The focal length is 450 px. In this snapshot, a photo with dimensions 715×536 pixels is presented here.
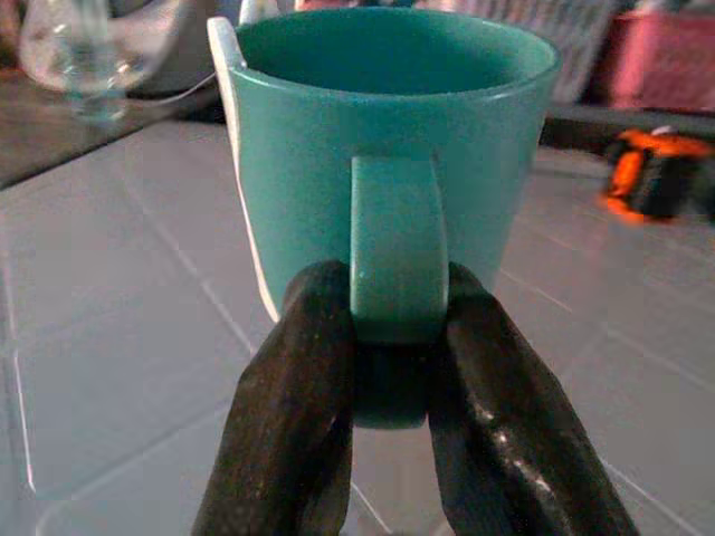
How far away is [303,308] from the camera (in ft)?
0.234

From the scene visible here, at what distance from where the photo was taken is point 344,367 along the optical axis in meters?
0.063

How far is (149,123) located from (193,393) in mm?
575

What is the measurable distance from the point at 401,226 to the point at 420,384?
28 mm

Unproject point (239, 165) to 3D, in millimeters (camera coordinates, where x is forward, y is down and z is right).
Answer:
(112, -23, -28)

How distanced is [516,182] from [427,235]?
0.160 ft

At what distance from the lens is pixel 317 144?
0.087m

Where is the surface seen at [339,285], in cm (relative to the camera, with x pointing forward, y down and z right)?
(7.7, 0.5, -0.3)

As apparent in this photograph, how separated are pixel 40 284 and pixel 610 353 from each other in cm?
37.2

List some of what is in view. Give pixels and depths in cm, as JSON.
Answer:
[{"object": "teal mug", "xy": [391, 144], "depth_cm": 8.3}]

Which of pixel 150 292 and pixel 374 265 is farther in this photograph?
pixel 150 292

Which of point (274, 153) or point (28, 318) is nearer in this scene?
point (274, 153)

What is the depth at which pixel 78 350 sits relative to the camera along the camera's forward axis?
0.247 meters

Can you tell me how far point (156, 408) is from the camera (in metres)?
0.215

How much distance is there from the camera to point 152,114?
704 mm

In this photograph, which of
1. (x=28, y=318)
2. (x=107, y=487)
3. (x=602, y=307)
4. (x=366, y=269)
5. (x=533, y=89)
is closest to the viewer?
(x=366, y=269)

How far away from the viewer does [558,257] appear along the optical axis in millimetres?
399

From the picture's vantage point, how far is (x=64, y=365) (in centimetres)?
23.6
